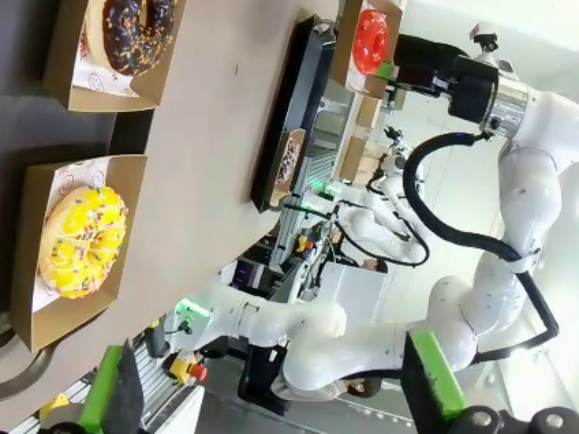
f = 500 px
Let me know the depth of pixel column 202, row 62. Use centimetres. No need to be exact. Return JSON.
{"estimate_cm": 55}

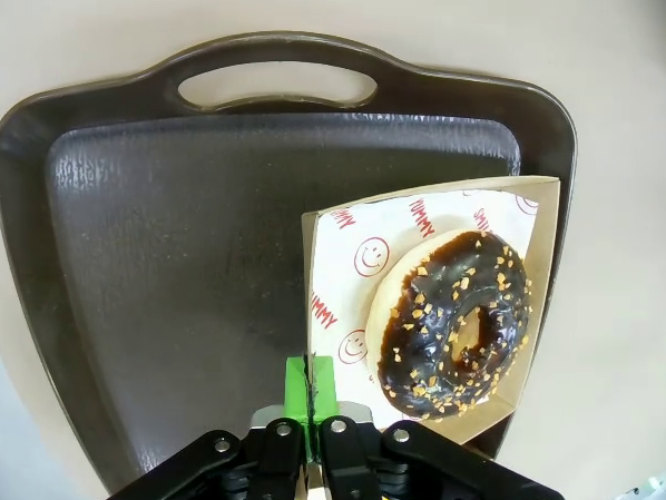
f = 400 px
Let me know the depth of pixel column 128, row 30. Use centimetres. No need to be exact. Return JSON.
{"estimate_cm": 16}

